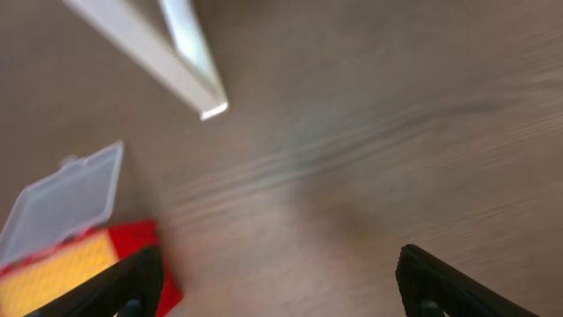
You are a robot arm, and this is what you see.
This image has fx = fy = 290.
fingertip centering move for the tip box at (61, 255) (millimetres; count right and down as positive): [-176, 101]
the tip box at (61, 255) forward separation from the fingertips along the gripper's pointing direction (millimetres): 88
